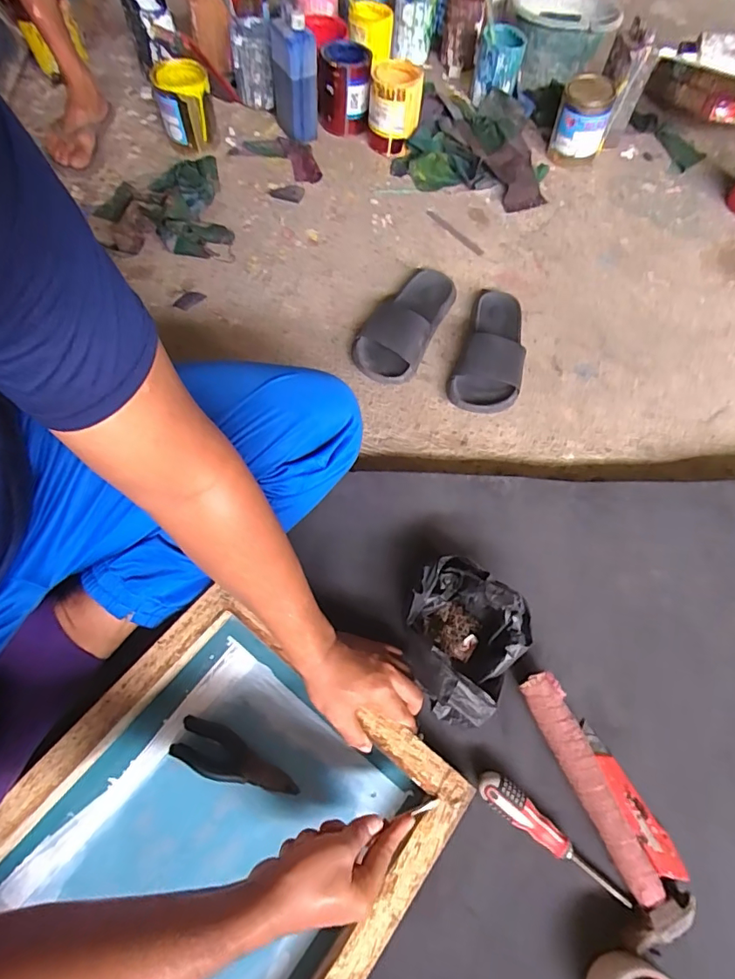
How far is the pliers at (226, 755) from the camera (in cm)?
55.1
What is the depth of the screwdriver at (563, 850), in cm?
52.9
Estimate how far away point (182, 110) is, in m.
0.936
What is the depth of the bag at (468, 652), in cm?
57.8
